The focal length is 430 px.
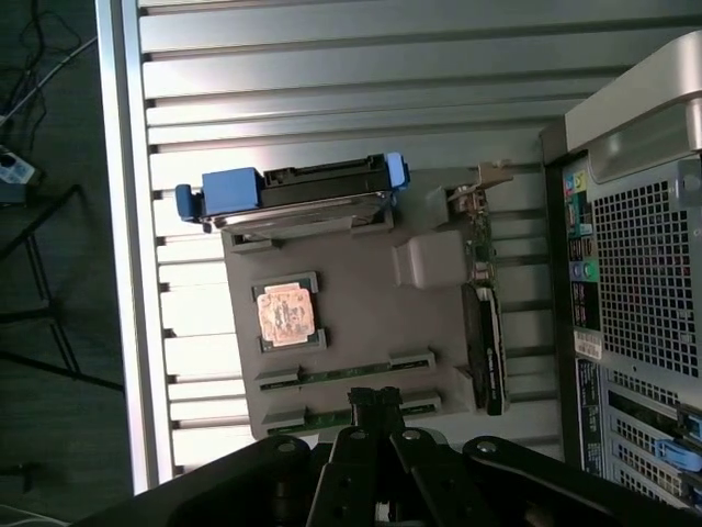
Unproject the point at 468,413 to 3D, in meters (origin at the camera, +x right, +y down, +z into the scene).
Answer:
(0.103, 0.124, 0.371)

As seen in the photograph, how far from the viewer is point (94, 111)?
47.22 inches

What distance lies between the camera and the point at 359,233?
33.9 centimetres

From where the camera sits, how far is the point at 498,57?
375 millimetres

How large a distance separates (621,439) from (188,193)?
1.178 feet

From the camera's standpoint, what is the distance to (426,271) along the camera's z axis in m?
0.229

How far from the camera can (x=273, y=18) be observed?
37.3 centimetres

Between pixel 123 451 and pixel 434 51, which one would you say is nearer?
pixel 434 51

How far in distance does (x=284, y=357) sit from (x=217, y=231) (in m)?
0.122

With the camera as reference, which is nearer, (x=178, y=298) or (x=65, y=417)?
(x=178, y=298)

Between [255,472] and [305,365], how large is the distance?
0.278 meters

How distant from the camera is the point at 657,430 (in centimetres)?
29.1

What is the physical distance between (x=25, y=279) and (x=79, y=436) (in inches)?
18.30

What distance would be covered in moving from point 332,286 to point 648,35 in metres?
0.352

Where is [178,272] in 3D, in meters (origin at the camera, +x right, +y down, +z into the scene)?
(-0.148, 0.003, 0.372)

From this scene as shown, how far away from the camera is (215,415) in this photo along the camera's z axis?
373 millimetres

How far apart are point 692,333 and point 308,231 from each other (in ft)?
0.783

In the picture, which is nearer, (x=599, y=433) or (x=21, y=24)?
(x=599, y=433)

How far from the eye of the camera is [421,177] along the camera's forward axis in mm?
369

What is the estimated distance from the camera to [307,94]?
373mm

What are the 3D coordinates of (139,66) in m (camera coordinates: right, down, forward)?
(-0.182, -0.175, 0.370)
